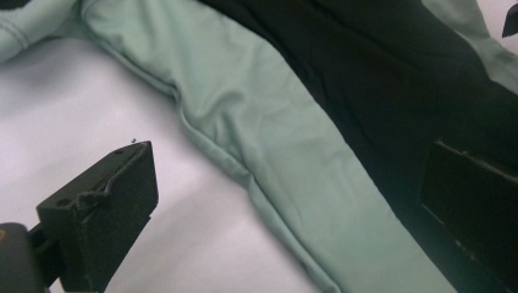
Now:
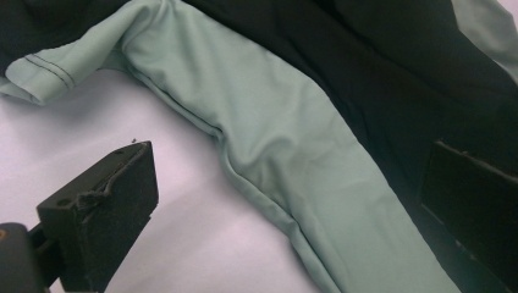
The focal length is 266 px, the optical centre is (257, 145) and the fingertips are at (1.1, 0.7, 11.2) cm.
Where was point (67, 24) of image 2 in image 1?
out of view
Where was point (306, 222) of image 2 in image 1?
[260, 173]
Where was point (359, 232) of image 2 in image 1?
[314, 183]
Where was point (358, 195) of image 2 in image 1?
[314, 149]
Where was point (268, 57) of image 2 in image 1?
[224, 22]
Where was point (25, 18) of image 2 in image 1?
out of view
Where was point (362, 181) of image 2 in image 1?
[317, 136]
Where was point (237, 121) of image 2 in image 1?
[191, 78]
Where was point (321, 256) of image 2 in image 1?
[275, 204]
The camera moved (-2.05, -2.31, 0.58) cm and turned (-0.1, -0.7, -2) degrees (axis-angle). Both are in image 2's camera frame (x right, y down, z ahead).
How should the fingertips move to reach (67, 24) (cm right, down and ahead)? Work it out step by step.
Match in image 1: out of view, so can't triangulate
Estimated depth ≈ 13.3 cm
Right of the camera ≈ -9.7 cm
Down from the camera ≈ -6.2 cm
Offset = (right, down, depth) − fingertips = (-9.7, -6.2, 13.3) − (1.1, 0.7, 11.2) = (-10.8, -6.9, 2.1) cm
Is that point where the fingertips would close? no
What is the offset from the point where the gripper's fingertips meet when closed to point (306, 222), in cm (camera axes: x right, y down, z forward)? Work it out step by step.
Match in image 1: (260, 173)
Lens distortion: small
With the camera's turn undone = (260, 173) rotated by (0.1, 0.7, 2) degrees = (262, 173)
Disparity in y = 173 − 222 = -49 px
Pixels from centre = 173 − 145 = 28 px
Depth = (focal length × move down − pixels from centre × move ahead) ÷ disparity = (266 × (-2.31) − 28 × 0.58) ÷ (-49) = (-614.46 − 16.24) ÷ (-49) = -630.7 ÷ (-49) = 12.9 cm
Right of the camera = (x − centre x) × depth ÷ focal length = (306 − 257) × 12.9 ÷ 266 = 2.4 cm
Down from the camera = (y − centre y) × depth ÷ focal length = (222 − 145) × 12.9 ÷ 266 = 3.7 cm
Offset = (right, down, depth) − fingertips = (2.4, 3.7, 12.9) − (1.1, 0.7, 11.2) = (1.3, 3.0, 1.7) cm
Is that point where the fingertips would close? no
